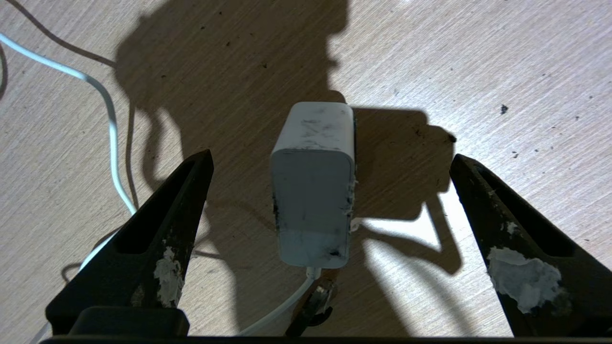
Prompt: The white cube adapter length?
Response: 6.4 cm

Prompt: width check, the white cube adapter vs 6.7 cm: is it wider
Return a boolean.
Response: false

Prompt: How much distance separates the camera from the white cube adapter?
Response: 10.0 cm

